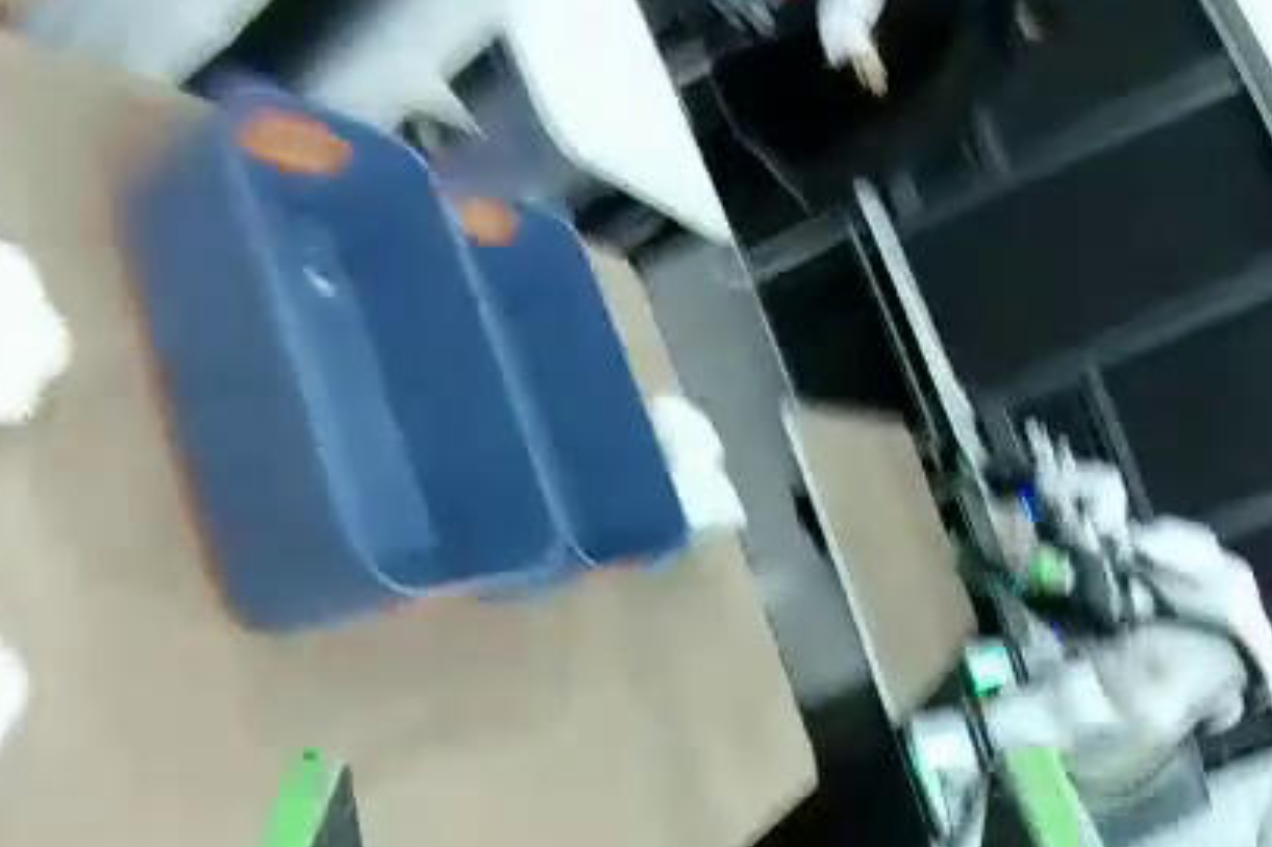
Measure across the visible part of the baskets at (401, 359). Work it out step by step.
Real size: about 29.5 cm
Endpoints: (340, 113), (460, 592)
Apparent size = sqrt((460 - 340)^2 + (592 - 113)^2) = 494 px
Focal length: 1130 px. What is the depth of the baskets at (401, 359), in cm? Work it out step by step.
Distance from the camera = focal length * real size / apparent size = 1130 * 29.5 / 494 = 67.5 cm
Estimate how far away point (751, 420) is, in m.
4.41
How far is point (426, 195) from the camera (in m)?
0.69
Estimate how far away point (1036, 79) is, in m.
4.67
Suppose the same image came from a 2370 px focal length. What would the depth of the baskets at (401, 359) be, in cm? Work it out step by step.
Distance from the camera = focal length * real size / apparent size = 2370 * 29.5 / 494 = 141.5 cm
